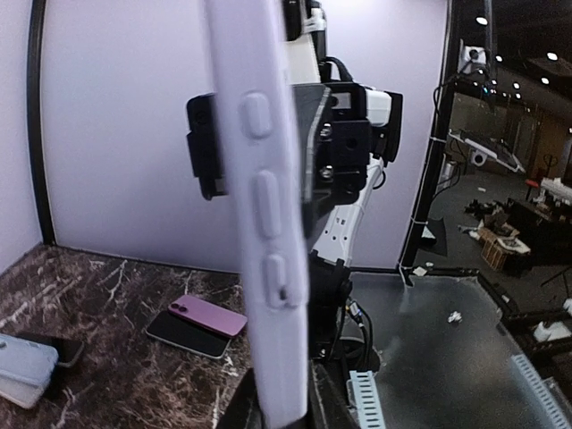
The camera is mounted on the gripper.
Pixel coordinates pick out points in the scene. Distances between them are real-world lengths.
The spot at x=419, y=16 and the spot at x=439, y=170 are 35.5 centimetres apart.
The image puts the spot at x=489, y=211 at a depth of 335.6 centimetres.
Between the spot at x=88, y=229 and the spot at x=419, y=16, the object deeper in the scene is the spot at x=88, y=229.
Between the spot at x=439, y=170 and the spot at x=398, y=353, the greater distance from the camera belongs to the spot at x=439, y=170.
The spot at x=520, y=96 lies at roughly 373.7 centimetres from the camera.
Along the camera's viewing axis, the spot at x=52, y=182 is 69.6 centimetres out.
